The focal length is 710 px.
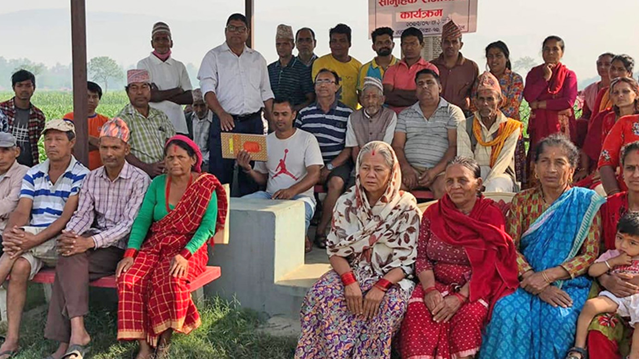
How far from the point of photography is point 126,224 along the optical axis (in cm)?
469

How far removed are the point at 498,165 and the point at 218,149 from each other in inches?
102

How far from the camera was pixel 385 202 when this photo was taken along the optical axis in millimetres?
4084

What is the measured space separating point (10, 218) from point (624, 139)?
162 inches

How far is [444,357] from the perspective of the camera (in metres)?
3.68

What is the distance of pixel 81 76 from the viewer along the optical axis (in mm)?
5093

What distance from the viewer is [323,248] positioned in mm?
6032

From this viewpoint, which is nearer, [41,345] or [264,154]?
[41,345]

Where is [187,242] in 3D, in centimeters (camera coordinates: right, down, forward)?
(-87, 41, 462)

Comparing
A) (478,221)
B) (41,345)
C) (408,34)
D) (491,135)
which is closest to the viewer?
(478,221)

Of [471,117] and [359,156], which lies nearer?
[359,156]

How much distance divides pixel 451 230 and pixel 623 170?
97cm

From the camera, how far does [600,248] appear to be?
3981mm

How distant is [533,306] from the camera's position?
148 inches

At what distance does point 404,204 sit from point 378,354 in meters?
0.88

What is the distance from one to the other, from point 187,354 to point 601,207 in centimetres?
257

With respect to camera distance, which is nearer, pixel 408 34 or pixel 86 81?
pixel 86 81

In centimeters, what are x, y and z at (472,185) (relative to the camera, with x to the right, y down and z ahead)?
(84, 3, 392)

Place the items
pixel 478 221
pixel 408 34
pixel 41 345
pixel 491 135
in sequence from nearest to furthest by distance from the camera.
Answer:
pixel 478 221 → pixel 41 345 → pixel 491 135 → pixel 408 34

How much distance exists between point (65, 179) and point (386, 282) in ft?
7.87

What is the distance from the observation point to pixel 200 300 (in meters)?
4.91

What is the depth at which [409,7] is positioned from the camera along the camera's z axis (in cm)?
861

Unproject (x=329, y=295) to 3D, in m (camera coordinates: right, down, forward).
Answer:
(0.06, 0.65, 3.98)
